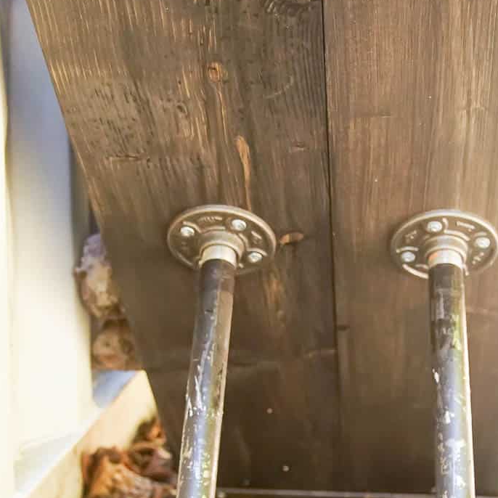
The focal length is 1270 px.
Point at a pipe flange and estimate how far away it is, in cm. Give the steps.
Position in the image: (223, 229)
Edge pixels: (168, 229), (276, 242)
Span in pixels = sqrt((276 - 168)**2 + (242 - 229)**2) = 109 px
Physical span ~ 8.3 cm
Distance from the camera = focal length * physical span / span in pixels = 1270 * 8.3 / 109 = 96.7 cm
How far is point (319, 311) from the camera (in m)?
1.04
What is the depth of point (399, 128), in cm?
90.5
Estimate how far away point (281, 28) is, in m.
0.86
